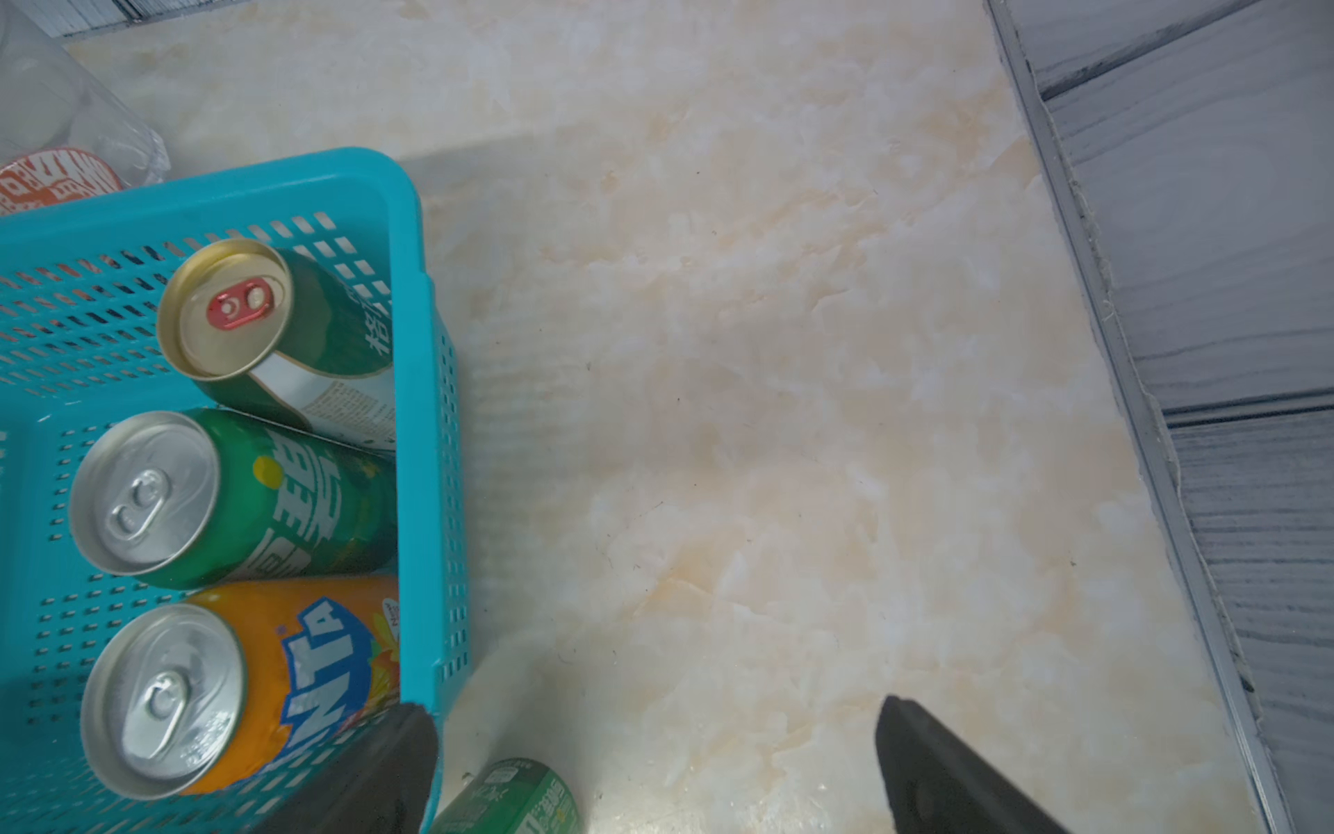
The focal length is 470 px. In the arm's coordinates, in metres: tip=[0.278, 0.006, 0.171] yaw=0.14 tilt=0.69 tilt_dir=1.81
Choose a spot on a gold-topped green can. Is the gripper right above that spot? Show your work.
Gold-topped green can: at (281, 324)
Where the gripper would land: (685, 612)
Offset right in the image ≈ -0.144 m
Offset up in the image ≈ 0.104 m
Image right, in the arm's axes = (cos(yaw), sin(yaw)) = (cos(0.14), sin(0.14)) = (0.990, 0.140)
Image up, in the arm's axes = (-sin(yaw), cos(yaw)) = (-0.140, 0.990)
Move = offset right × image right + offset up × image up = -0.144 × (0.990, 0.140) + 0.104 × (-0.140, 0.990) = (-0.157, 0.083) m
Goal = tip + move = (0.278, 0.006) + (-0.157, 0.083) = (0.121, 0.089) m
Length of the move = √((-0.157)² + 0.083²) = 0.178 m
Lined up (within 0.02 m)? 0.178 ≥ 0.02, so no
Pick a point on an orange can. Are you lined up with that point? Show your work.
Orange can: at (237, 693)
Where the gripper would land: (685, 612)
Offset right in the image ≈ -0.139 m
Offset up in the image ≈ -0.013 m
Image right, in the arm's axes = (cos(yaw), sin(yaw)) = (cos(0.14), sin(0.14)) = (0.990, 0.140)
Image up, in the arm's axes = (-sin(yaw), cos(yaw)) = (-0.140, 0.990)
Move = offset right × image right + offset up × image up = -0.139 × (0.990, 0.140) + (-0.013) × (-0.140, 0.990) = (-0.136, -0.032) m
Goal = tip + move = (0.278, 0.006) + (-0.136, -0.032) = (0.142, -0.026) m
Length of the move = √((-0.136)² + (-0.032)²) = 0.140 m
Lined up (within 0.02 m)? 0.140 ≥ 0.02, so no
